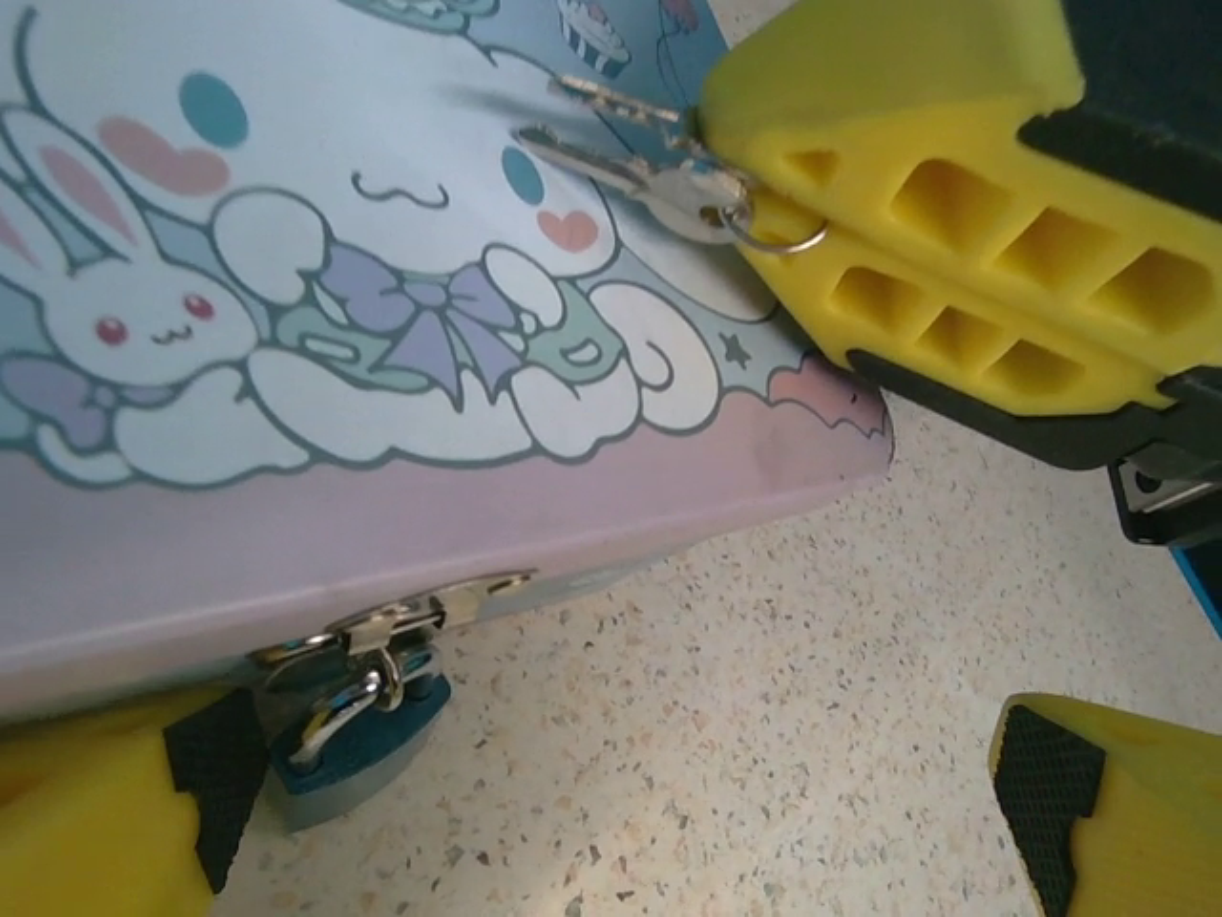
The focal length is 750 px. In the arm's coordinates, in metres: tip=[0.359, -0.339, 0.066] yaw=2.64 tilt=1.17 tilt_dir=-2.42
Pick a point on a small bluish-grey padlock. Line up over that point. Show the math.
Small bluish-grey padlock: at (359, 742)
Where the gripper would land: (429, 783)
Offset right in the picture ≈ -0.018 m
Offset up in the picture ≈ 0.002 m
Picture right, in the arm's axes = (cos(yaw), sin(yaw)) = (cos(2.64), sin(2.64)) = (-0.877, 0.481)
Picture up, in the arm's axes = (-sin(yaw), cos(yaw)) = (-0.481, -0.877)
Move = offset right * picture right + offset up * picture up = -0.018 * (-0.877, 0.481) + 0.002 * (-0.481, -0.877) = (0.015, -0.010) m
Goal = tip + move = (0.359, -0.339) + (0.015, -0.010) = (0.374, -0.349) m
Distance to move = sqrt(0.015^2 + (-0.010)^2) = 0.018 m
Lined up already (within 0.02 m)? 0.018 < 0.02, so yes
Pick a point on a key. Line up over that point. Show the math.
Key: at (629, 169)
Where the gripper would land: (429, 783)
Offset right in the picture ≈ -0.023 m, ignoring height (the point only appears right of the landing spot because of the viewpoint)
Offset up in the picture ≈ 0.060 m
Picture right, in the arm's axes = (cos(yaw), sin(yaw)) = (cos(2.64), sin(2.64)) = (-0.877, 0.481)
Picture up, in the arm's axes = (-sin(yaw), cos(yaw)) = (-0.481, -0.877)
Move = offset right * picture right + offset up * picture up = -0.023 * (-0.877, 0.481) + 0.060 * (-0.481, -0.877) = (-0.009, -0.064) m
Goal = tip + move = (0.359, -0.339) + (-0.009, -0.064) = (0.350, -0.403) m
Distance to move = sqrt((-0.009)^2 + (-0.064)^2) = 0.065 m
Lined up already (within 0.02 m)? 0.065 >= 0.02, so no
